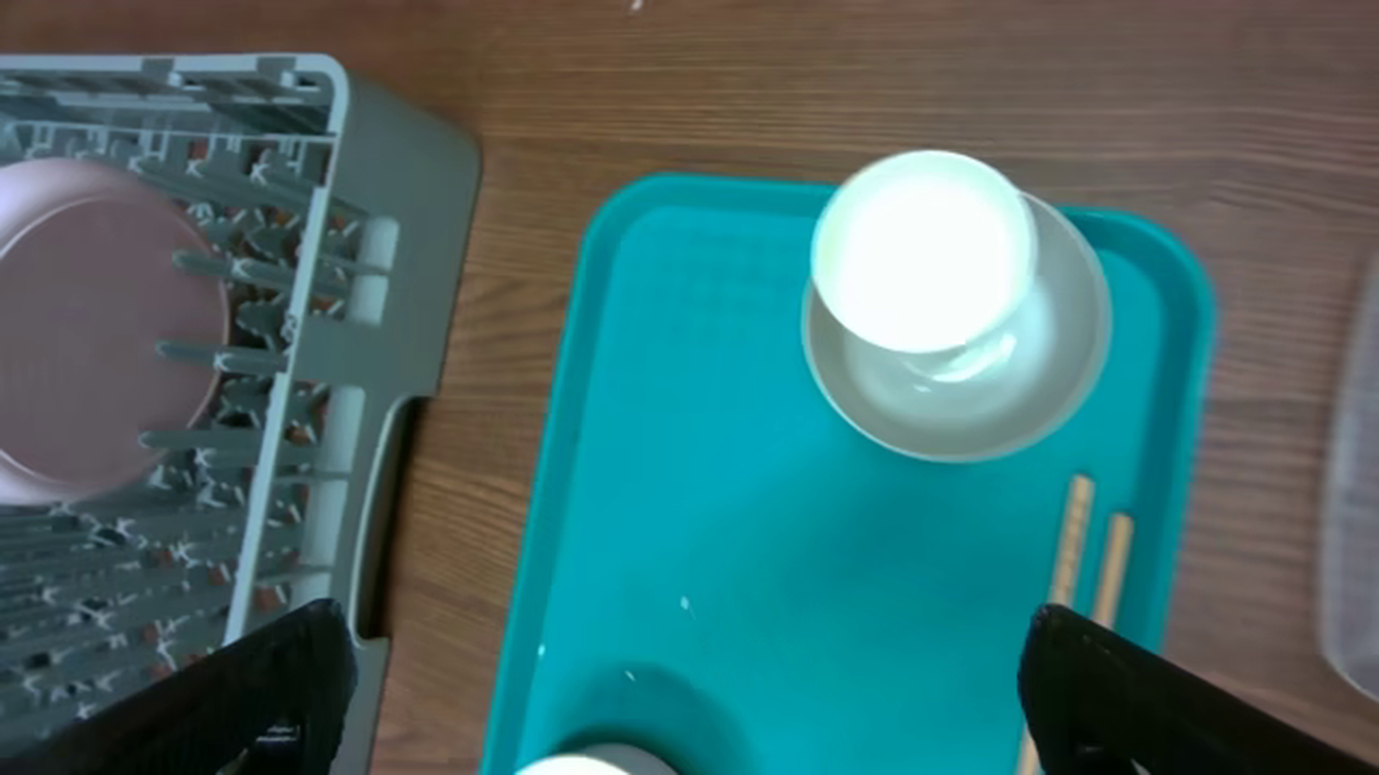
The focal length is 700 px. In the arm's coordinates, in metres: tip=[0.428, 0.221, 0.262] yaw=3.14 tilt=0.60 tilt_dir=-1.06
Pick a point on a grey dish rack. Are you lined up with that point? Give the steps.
Grey dish rack: at (332, 354)
Spot straight below the gripper: (857, 501)
Offset right in the image ≈ -0.267 m
Offset up in the image ≈ 0.076 m
Image right, in the arm's axes = (cos(yaw), sin(yaw)) = (cos(3.14), sin(3.14)) = (-1.000, 0.002)
Image up, in the arm's axes = (-sin(yaw), cos(yaw)) = (-0.002, -1.000)
Move = offset right × image right + offset up × image up = -0.267 × (-1.000, 0.002) + 0.076 × (-0.002, -1.000) = (0.267, -0.077) m
New position = tip + move = (0.428, 0.221) + (0.267, -0.077) = (0.695, 0.144) m
Distance to move = √(0.267² + (-0.077)²) = 0.278 m
Lined up (within 0.02 m)? 0.278 ≥ 0.02, so no
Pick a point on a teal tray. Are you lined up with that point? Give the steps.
Teal tray: at (783, 580)
Spot straight below the gripper: (857, 501)
Offset right in the image ≈ -0.038 m
Offset up in the image ≈ -0.041 m
Image right, in the arm's axes = (cos(yaw), sin(yaw)) = (cos(3.14), sin(3.14)) = (-1.000, 0.002)
Image up, in the arm's axes = (-sin(yaw), cos(yaw)) = (-0.002, -1.000)
Move = offset right × image right + offset up × image up = -0.038 × (-1.000, 0.002) + (-0.041) × (-0.002, -1.000) = (0.038, 0.041) m
New position = tip + move = (0.428, 0.221) + (0.038, 0.041) = (0.466, 0.262) m
Distance to move = √(0.038² + 0.041²) = 0.056 m
Lined up (within 0.02 m)? 0.056 ≥ 0.02, so no
